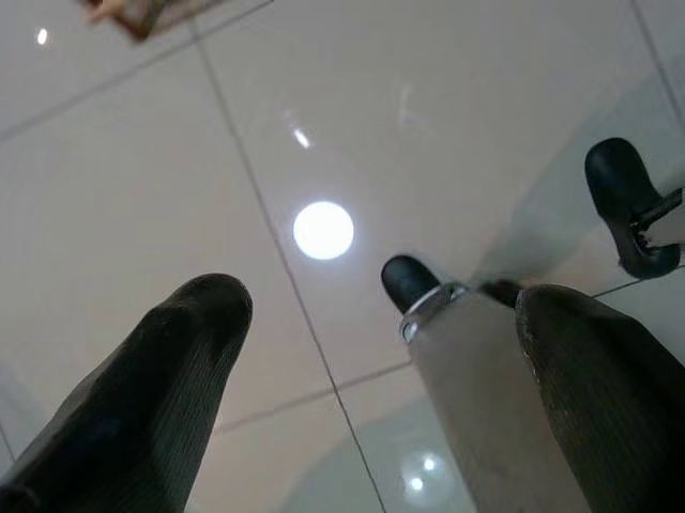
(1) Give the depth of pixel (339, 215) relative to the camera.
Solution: Pixel (339, 215) sits about 25.8 inches away.
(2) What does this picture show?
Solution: Two dark, textured gripper fingers reach over a shiny tiled floor, with a greyish object with a black tip between them and a person's black sandal or slipper at the right.
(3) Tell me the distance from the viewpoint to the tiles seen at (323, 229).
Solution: 25.9 inches.
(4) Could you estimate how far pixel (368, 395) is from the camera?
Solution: Its depth is about 25.7 inches.
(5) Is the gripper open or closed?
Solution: The gripper is open.
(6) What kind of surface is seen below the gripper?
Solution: It is a glossy, pale tiled floor.
